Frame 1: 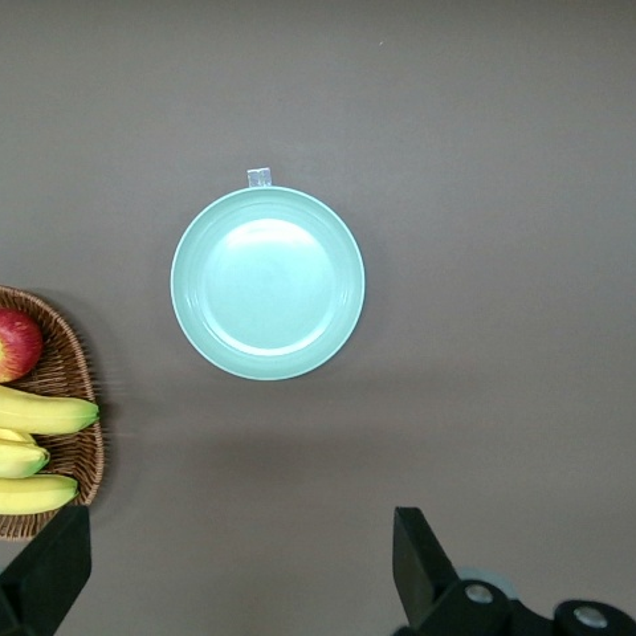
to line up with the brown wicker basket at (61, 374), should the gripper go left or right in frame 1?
left

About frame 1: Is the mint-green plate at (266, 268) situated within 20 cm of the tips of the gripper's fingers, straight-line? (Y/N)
N

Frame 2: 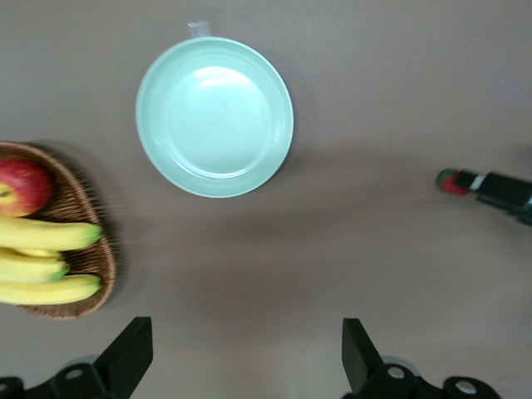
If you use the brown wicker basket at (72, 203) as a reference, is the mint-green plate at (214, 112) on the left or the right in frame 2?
right

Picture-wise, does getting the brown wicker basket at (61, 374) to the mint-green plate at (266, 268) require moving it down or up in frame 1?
up

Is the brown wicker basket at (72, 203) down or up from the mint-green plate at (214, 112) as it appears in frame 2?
down

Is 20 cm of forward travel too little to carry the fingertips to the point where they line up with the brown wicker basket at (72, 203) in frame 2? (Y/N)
Y

